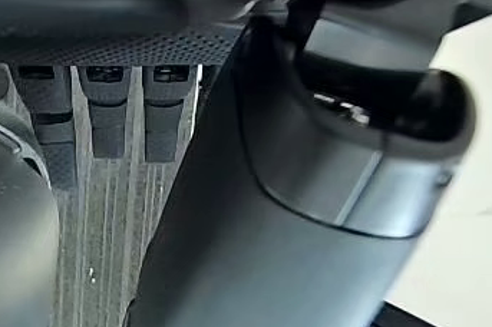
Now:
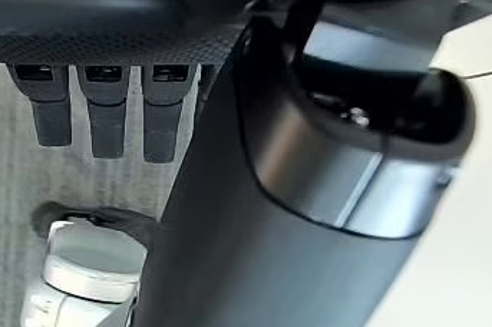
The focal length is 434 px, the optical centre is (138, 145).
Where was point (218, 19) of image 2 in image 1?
on the gripper
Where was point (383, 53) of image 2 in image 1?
on the gripper
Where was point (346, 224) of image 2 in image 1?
on the gripper
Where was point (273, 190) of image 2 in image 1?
on the gripper
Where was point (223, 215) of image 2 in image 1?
on the gripper
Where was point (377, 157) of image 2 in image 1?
on the gripper
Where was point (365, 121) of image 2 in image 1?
on the gripper
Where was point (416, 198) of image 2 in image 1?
on the gripper
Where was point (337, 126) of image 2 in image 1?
on the gripper
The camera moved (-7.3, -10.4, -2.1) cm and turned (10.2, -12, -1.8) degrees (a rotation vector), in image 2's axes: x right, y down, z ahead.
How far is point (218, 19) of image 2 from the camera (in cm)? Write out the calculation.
In image 1: it moves with the camera, so can't triangulate
Depth by eye ≈ 6.2 cm
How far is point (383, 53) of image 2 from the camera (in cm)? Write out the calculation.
In image 1: it moves with the camera, so can't triangulate
Depth by eye ≈ 5.5 cm
